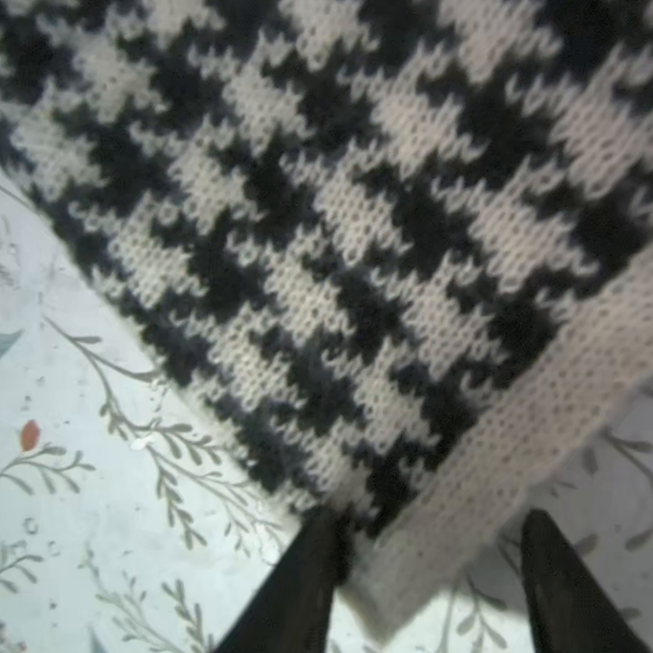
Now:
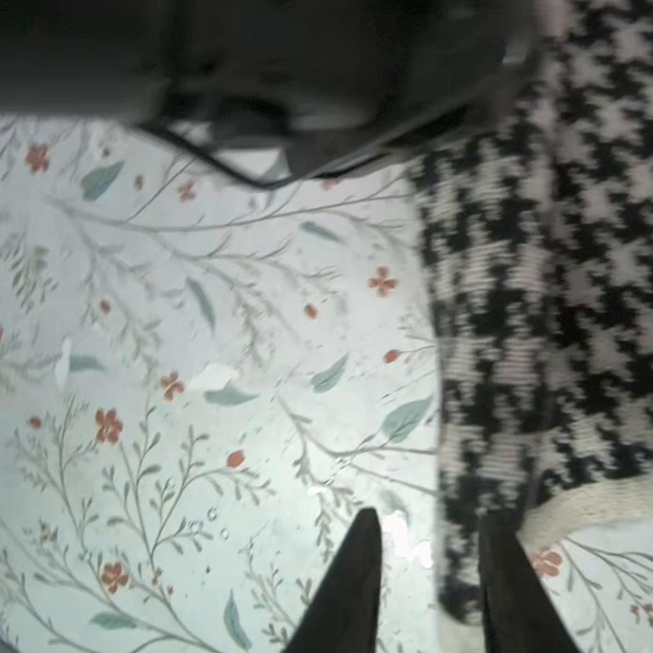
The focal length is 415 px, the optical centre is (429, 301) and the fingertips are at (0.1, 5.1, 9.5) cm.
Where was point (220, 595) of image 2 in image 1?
[79, 636]
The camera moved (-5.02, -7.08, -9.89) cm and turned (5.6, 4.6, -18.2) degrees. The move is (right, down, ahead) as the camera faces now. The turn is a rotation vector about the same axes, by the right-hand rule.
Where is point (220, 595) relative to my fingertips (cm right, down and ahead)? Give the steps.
Same point in image 1: (79, 636)
Lens distortion: small
Without the rotation = (79, 636) rotated by (-5.6, -4.6, 18.2) degrees = (-127, 584)
Shift in x = -127 - 220 = -347 px
Pixels from centre = -127 - 429 = -556 px
Depth = (focal length * move right - pixels from centre * move ahead) / shift = (415 * (-5.02) - (-556) * (-9.89)) / (-347) = (-2083.3 - 5498.84) / (-347) = -7582.14 / (-347) = 21.9 cm
Right of the camera: about -11.1 cm
Down from the camera: about 14.6 cm
From the fingertips = (right, down, depth) - fingertips = (-11.1, 14.6, 21.9) - (0.1, 5.1, 9.5) = (-11.2, 9.5, 12.4) cm
Would closing now pinch that exact spot? no
